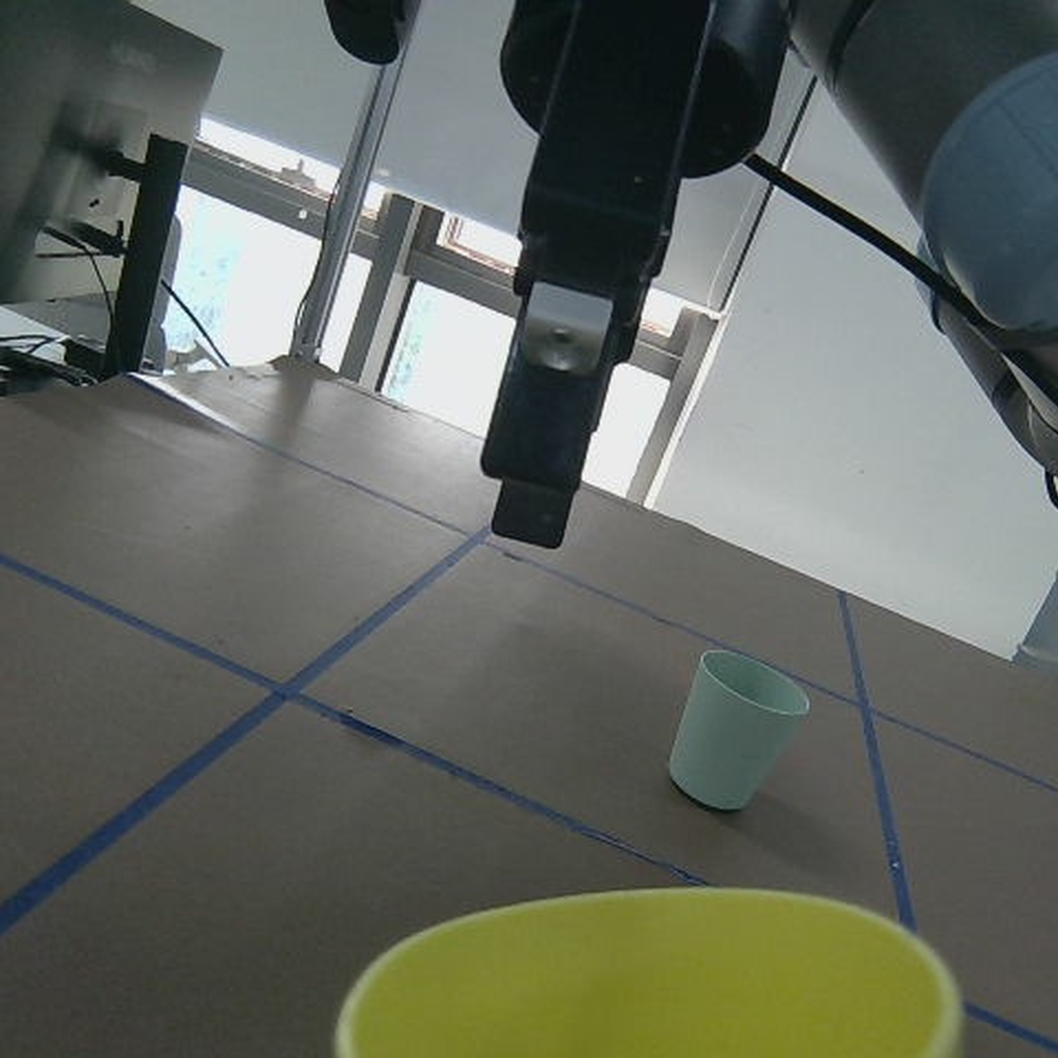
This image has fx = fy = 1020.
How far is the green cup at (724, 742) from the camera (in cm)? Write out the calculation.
Actual size ≈ 10.3 cm
Edges: (696, 800), (764, 664)
Apparent size = √((764 - 696)² + (800 - 664)²) = 152 px
Depth = focal length × actual size / apparent size = 1020 × 10.3 / 152 = 69.1 cm
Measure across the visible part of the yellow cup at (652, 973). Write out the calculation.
Actual size ≈ 7.8 cm
Edges: (364, 973), (948, 973)
Apparent size = 948 - 364 = 584 px
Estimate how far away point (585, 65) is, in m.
0.21
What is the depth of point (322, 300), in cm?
135.8
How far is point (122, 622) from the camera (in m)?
0.62
